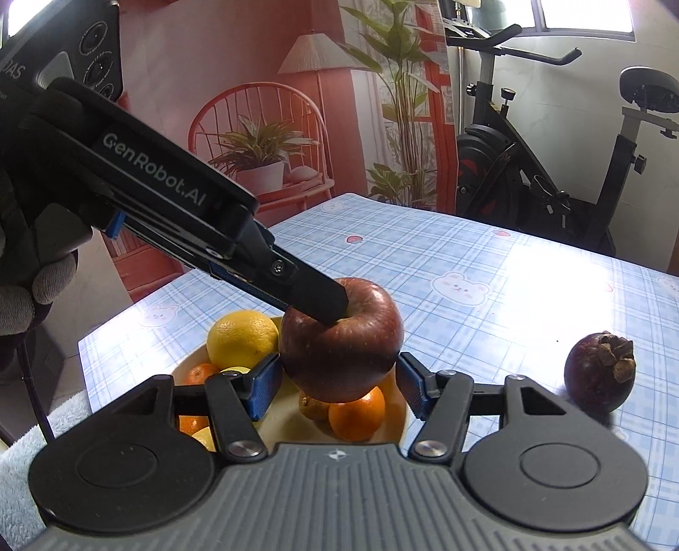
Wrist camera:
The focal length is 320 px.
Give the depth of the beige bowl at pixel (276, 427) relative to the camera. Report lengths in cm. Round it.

~20 cm

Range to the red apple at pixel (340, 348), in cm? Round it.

~11 cm

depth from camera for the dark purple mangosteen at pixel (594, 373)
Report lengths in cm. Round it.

~14 cm

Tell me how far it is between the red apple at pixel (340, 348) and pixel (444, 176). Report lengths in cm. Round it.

~115 cm

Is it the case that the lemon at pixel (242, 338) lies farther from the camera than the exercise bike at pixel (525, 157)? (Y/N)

N

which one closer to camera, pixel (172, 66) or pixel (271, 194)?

pixel (172, 66)

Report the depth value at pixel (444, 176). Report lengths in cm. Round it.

~110 cm

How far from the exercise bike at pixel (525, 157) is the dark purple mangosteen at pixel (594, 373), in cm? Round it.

~102 cm

